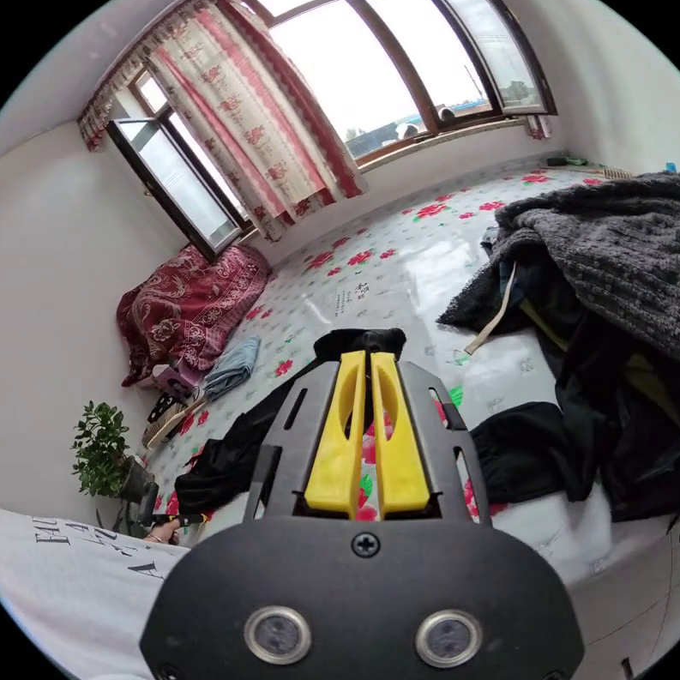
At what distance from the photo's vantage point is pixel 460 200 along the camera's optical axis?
1.212 meters

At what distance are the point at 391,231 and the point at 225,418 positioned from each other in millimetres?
1276

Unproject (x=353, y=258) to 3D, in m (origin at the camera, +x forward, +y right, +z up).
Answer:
(1.283, 0.071, 0.446)

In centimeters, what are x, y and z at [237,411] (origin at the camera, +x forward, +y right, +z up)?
(85.4, -39.4, -26.4)

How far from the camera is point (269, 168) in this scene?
4.574 ft

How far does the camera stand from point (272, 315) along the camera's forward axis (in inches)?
51.85

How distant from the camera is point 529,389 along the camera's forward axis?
376 millimetres

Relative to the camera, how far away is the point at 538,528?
0.212 meters

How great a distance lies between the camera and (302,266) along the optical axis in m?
1.657

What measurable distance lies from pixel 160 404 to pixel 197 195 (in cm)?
167.5

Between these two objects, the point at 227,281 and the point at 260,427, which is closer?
the point at 260,427

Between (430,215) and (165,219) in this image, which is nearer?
(430,215)

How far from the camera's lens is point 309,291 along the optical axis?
1.273 m

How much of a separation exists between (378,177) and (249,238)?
3.636 ft

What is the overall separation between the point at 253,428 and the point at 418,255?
0.917 meters

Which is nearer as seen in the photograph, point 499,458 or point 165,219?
point 499,458

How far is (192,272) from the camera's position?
1465 millimetres

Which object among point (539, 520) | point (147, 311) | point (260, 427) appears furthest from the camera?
point (147, 311)

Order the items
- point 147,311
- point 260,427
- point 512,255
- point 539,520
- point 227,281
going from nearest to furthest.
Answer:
point 539,520 < point 512,255 < point 260,427 < point 147,311 < point 227,281

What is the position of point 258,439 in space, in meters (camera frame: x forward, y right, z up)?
(0.650, -0.244, -0.286)

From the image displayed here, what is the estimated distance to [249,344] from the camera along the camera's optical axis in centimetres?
108.9

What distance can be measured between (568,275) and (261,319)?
1376 millimetres

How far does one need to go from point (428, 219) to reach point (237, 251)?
4.693 feet
